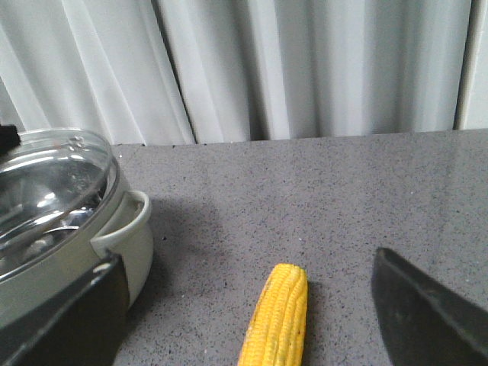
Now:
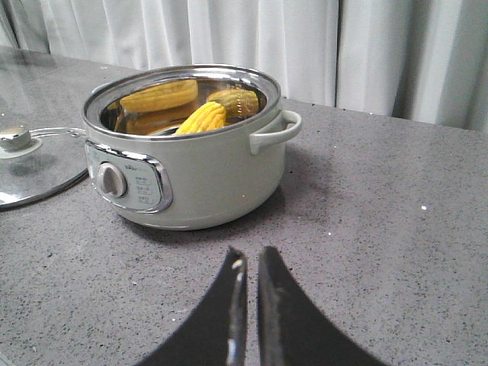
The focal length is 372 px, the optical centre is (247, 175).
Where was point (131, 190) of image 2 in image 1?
out of view
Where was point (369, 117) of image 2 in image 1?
[230, 146]
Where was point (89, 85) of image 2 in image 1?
out of view
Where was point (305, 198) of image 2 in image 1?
[185, 268]
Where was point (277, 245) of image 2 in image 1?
[165, 343]
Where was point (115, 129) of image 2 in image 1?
out of view
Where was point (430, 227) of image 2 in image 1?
[310, 261]
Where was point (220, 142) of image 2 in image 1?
[54, 267]
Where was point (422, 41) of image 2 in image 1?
[255, 64]
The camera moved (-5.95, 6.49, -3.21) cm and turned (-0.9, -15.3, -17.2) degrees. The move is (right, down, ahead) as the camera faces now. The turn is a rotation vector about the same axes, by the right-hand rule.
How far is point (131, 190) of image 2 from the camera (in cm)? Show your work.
Same point in image 1: out of view, so can't triangulate
Depth by eye ≈ 39.0 cm
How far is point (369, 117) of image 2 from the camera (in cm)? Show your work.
Same point in image 1: (230, 146)
Lens distortion: small
Corrected for the turn = (230, 146) rotated by (0.9, 15.3, 17.2) degrees = (340, 151)
Parallax in y = 151 - 117 = 34 px
Pixels from centre = 151 - 175 = -24 px
Depth = (focal length · move down - pixels from centre · move ahead) / parallax = (372 · 6.49 - (-24) · (-3.21)) / 34 = (2414.28 - 77.04) / 34 = 2337.24 / 34 = 68.7 cm
